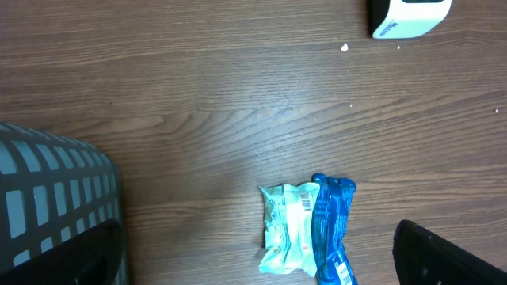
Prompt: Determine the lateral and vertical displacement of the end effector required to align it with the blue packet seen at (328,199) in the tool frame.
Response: Right by 10.3 cm / down by 15.6 cm.

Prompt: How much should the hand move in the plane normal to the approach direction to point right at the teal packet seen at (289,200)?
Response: Right by 4.8 cm / down by 15.4 cm.

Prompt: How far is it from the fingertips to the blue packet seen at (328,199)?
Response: 28.8 cm.

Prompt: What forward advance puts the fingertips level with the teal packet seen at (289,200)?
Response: 21.2 cm.

